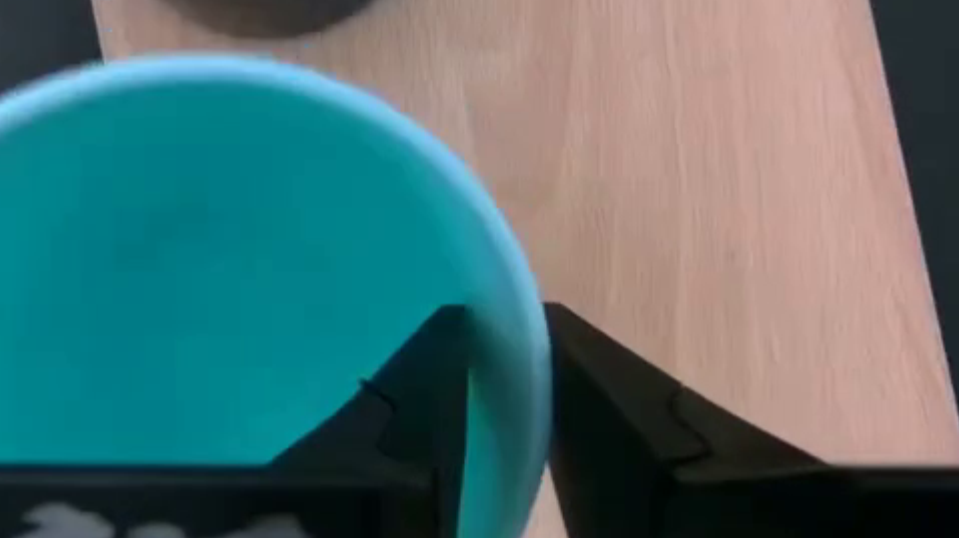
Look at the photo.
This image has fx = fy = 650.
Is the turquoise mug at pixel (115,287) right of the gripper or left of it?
left

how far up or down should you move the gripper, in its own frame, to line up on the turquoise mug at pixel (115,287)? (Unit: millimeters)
up 5

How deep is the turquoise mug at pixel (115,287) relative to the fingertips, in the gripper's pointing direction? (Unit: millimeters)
6

